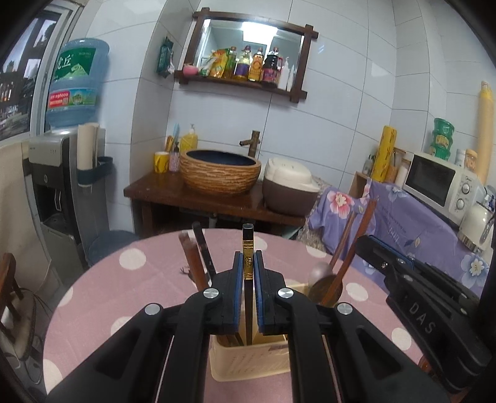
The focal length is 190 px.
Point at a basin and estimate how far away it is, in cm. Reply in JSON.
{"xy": [209, 171], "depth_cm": 71.4}
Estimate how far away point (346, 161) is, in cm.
114.1
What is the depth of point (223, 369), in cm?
16.0
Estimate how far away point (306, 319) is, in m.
0.062
